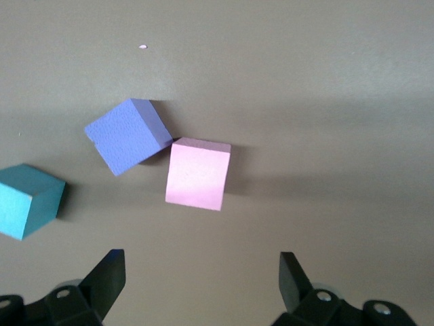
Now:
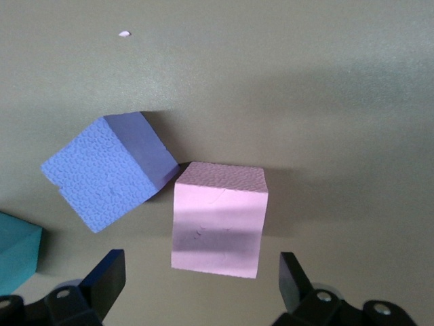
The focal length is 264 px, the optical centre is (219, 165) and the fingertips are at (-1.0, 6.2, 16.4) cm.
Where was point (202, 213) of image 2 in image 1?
[188, 164]
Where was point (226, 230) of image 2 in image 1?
[202, 176]
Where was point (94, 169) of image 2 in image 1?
[120, 132]
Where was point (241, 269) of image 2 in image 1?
[210, 204]
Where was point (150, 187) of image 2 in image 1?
[156, 146]
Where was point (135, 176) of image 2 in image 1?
[147, 138]
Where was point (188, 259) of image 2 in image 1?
[176, 195]
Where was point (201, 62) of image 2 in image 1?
[193, 69]
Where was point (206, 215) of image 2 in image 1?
[190, 165]
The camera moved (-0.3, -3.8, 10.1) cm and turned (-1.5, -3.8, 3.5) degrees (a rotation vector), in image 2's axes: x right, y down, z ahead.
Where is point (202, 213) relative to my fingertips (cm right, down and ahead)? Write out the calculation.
In image 1: (188, 164)
Lens distortion: small
Corrected for the turn = (188, 164) rotated by (1.5, 3.8, -3.5) degrees = (205, 158)
Parallax in y = 158 - 213 = -55 px
Pixels from centre = 158 - 165 = -7 px
Depth = (focal length · move down - pixels from centre · move ahead) / parallax = (264 · (-3.8) - (-7) · 10.1) / (-55) = (-1003.2 - (-70.7)) / (-55) = -932.5 / (-55) = 17.0 cm
Right of the camera = (x - centre x) · depth / focal length = (202 - 219) · 17.0 / 264 = -1.1 cm
Down from the camera = (y - centre y) · depth / focal length = (213 - 165) · 17.0 / 264 = 3.1 cm
Offset = (right, down, depth) - fingertips = (-1.1, 3.1, 17.0) - (-1.0, 6.2, 16.4) = (-0.1, -3.1, 0.6) cm
Would the fingertips close on that exact spot? no
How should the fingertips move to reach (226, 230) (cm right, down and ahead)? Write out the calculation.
In image 1: (202, 176)
Lens distortion: small
Corrected for the turn = (202, 176) rotated by (1.5, 3.8, -3.5) degrees = (220, 170)
Parallax in y = 170 - 230 = -60 px
Pixels from centre = 170 - 165 = 5 px
Depth = (focal length · move down - pixels from centre · move ahead) / parallax = (264 · (-3.8) - 5 · 10.1) / (-60) = (-1003.2 - 50.5) / (-60) = -1053.7 / (-60) = 17.6 cm
Right of the camera = (x - centre x) · depth / focal length = (226 - 219) · 17.6 / 264 = 0.5 cm
Down from the camera = (y - centre y) · depth / focal length = (230 - 165) · 17.6 / 264 = 4.3 cm
Offset = (right, down, depth) - fingertips = (0.5, 4.3, 17.6) - (-1.0, 6.2, 16.4) = (1.5, -1.9, 1.2) cm
Would the fingertips close on that exact spot? maybe
